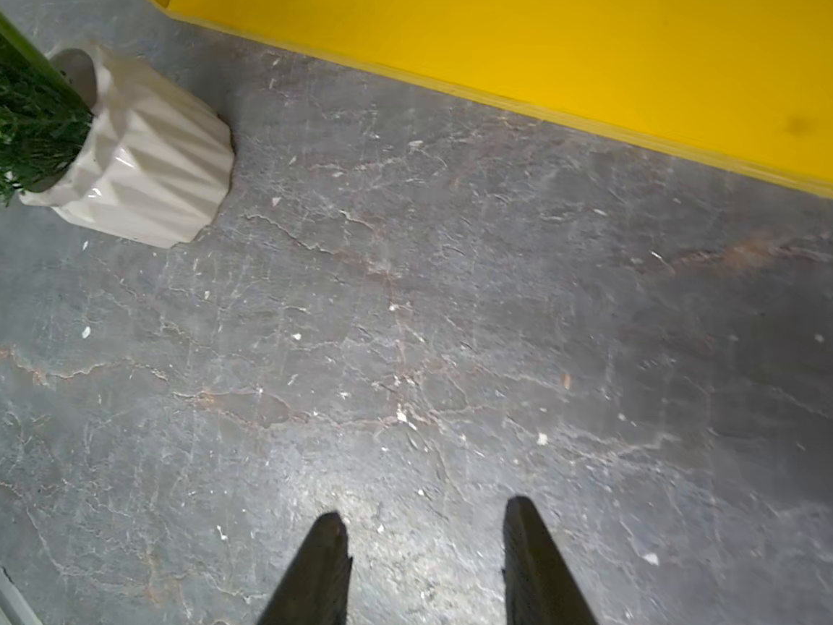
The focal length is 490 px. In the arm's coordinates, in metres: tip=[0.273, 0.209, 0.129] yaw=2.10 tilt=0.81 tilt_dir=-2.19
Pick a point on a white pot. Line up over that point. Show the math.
White pot: pixel (144, 186)
Spot straight below the gripper: (529, 478)
Error right in the picture ≈ -0.182 m
Error up in the picture ≈ 0.128 m
Picture right, in the arm's axes = (cos(yaw), sin(yaw)) = (cos(2.10), sin(2.10)) = (-0.505, 0.863)
Picture up, in the arm's axes = (-sin(yaw), cos(yaw)) = (-0.863, -0.505)
Move = error right × picture right + error up × picture up = -0.182 × (-0.505, 0.863) + 0.128 × (-0.863, -0.505) = (-0.019, -0.222) m
Target = tip + move = (0.273, 0.209) + (-0.019, -0.222) = (0.254, -0.013) m
Length of the move = √((-0.019)² + (-0.222)²) = 0.223 m
Already lined up (within 0.02 m)? 0.223 ≥ 0.02, so no
